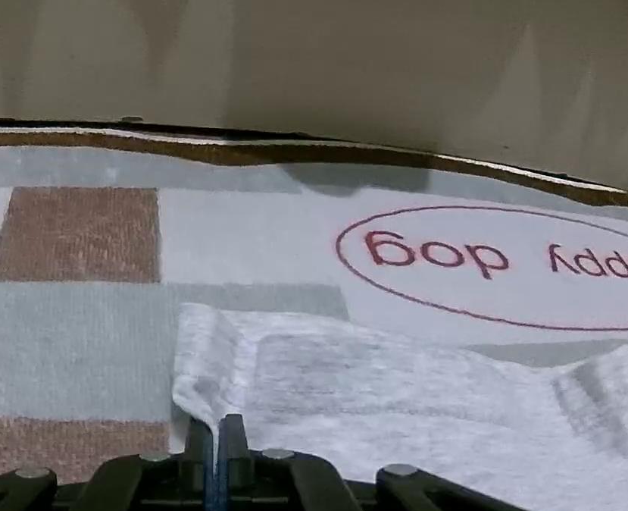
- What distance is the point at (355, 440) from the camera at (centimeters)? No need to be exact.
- 16 cm
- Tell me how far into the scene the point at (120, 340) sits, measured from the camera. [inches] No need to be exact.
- 7 in
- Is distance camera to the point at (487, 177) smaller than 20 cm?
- no
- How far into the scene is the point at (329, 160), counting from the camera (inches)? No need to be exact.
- 12 in
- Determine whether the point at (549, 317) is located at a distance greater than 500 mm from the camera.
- no
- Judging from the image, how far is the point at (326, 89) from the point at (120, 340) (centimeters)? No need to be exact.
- 19 cm
